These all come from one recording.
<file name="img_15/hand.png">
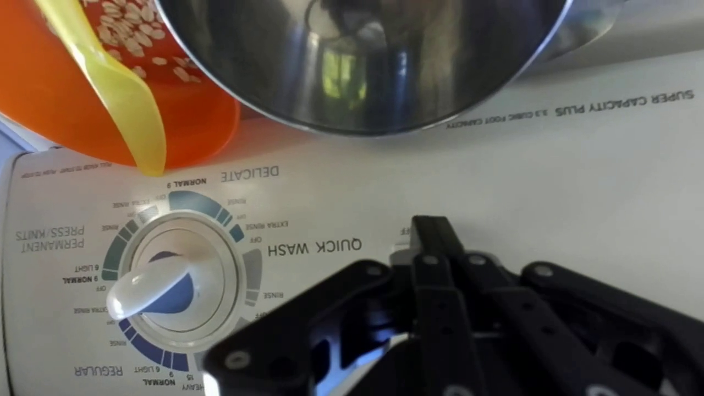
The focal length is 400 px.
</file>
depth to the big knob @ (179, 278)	0.180 metres.
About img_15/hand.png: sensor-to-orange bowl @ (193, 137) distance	0.214 metres.
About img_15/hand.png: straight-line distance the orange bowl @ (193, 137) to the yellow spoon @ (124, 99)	0.047 metres.
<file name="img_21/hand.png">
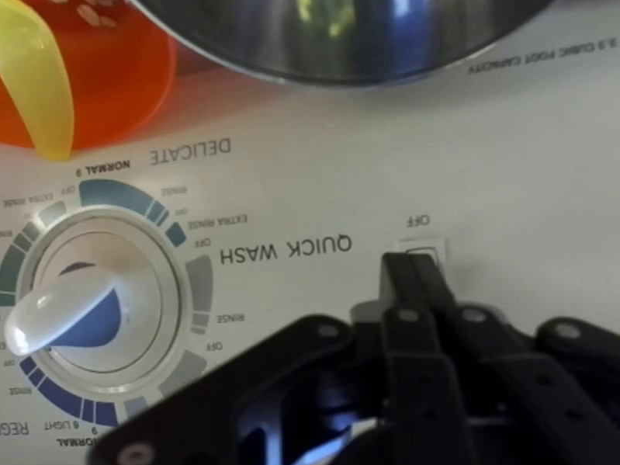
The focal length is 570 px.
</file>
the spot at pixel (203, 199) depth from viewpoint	0.204 metres.
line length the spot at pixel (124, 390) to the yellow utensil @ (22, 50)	0.123 metres.
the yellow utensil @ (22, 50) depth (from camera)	0.170 metres.
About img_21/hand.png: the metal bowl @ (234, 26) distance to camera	0.153 metres.
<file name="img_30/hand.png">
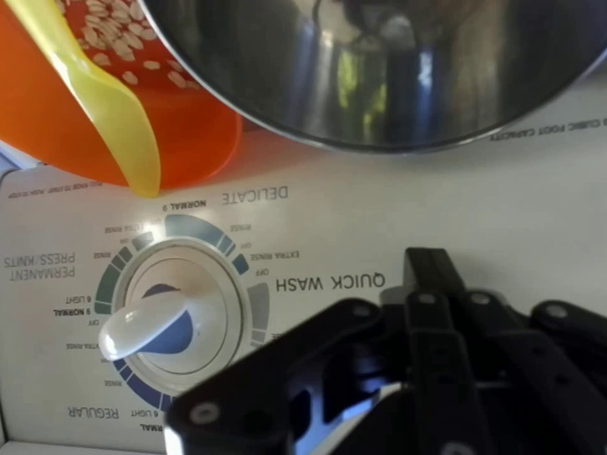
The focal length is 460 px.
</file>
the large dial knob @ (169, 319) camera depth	0.184 metres.
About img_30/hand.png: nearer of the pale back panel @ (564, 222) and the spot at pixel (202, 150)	The pale back panel @ (564, 222).
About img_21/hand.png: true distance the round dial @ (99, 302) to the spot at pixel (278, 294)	0.060 metres.
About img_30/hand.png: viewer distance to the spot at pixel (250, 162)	0.208 metres.
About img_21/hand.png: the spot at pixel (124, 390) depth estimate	0.211 metres.
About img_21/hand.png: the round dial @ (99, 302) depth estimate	0.188 metres.
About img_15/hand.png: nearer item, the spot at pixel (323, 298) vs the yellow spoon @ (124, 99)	The spot at pixel (323, 298).
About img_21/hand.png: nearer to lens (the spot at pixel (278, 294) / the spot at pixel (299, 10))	The spot at pixel (299, 10).
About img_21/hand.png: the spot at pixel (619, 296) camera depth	0.171 metres.
